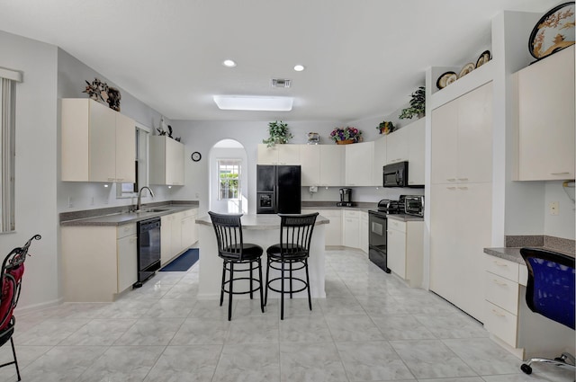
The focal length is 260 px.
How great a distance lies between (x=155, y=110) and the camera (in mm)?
4832

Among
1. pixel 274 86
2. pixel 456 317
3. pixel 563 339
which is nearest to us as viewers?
pixel 563 339

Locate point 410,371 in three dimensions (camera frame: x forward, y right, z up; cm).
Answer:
(177, 85, -125)

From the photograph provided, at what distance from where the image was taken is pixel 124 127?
332cm

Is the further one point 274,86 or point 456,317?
point 274,86

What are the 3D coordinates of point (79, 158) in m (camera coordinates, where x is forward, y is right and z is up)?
(2.73, -2.22, 0.34)

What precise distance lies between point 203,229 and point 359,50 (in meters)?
2.59

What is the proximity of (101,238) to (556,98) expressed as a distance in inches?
165

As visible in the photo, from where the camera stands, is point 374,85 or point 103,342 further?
point 374,85

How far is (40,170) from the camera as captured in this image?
2598 mm

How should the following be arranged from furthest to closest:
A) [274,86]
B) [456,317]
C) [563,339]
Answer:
[274,86], [456,317], [563,339]

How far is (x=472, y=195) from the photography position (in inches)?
96.6

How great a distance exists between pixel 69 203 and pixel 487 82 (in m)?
4.39

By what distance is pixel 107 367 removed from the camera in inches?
71.2

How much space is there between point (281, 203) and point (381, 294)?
2531 millimetres

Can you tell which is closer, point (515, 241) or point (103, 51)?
point (515, 241)

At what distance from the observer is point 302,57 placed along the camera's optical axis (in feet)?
9.46

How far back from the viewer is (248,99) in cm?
425

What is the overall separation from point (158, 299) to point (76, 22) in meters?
2.82

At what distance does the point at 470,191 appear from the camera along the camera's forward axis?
97.9 inches

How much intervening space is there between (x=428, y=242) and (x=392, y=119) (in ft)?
9.14

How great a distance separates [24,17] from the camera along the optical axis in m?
2.21

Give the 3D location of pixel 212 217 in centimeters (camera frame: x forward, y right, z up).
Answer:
(247, -73, -26)
